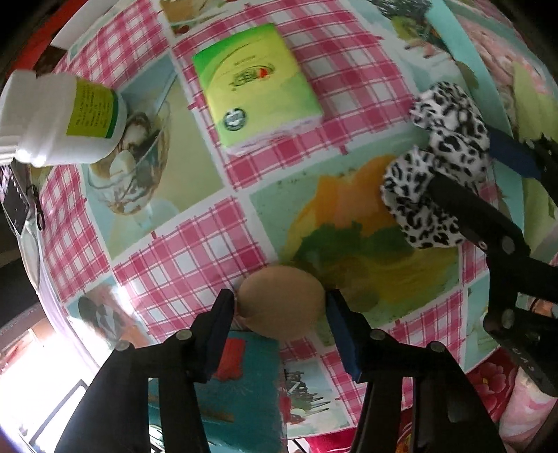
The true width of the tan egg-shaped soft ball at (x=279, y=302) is 0.048 m.
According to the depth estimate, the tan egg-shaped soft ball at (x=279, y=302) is 0.109 m from the camera.
